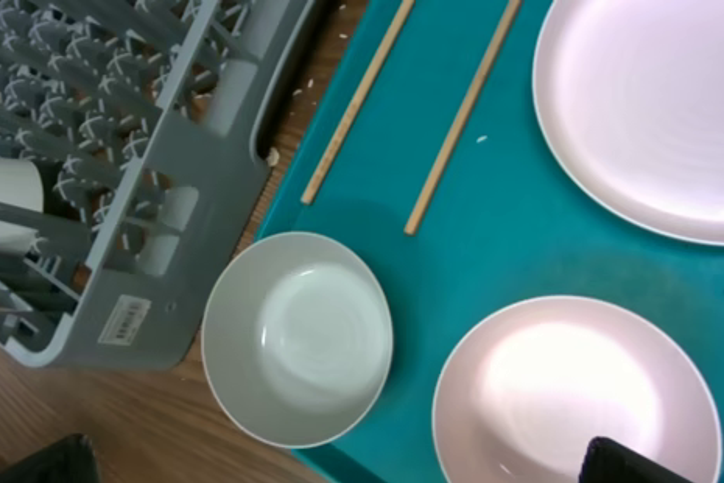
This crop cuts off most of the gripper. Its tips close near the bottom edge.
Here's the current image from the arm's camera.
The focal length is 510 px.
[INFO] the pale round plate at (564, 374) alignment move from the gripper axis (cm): right 11.7, then down 8.3
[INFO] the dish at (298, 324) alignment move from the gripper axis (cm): left 2.7, then down 9.4
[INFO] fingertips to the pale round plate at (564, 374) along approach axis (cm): 14.6
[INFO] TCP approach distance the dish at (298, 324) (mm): 216
